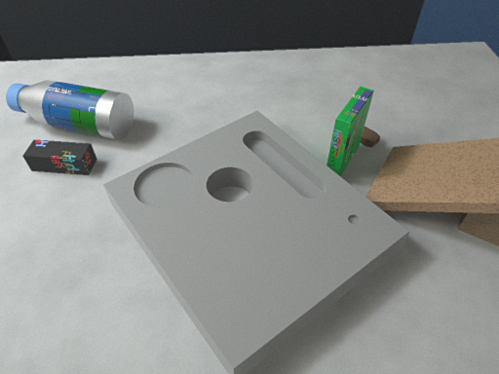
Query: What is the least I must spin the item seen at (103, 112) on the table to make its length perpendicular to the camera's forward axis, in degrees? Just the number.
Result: 16
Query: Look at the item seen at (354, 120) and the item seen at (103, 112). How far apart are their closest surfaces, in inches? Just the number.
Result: 8.3
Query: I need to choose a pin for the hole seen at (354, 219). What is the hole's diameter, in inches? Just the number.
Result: 0.4
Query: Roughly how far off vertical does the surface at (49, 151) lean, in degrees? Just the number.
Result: 89
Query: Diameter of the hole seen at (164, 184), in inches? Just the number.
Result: 2.1
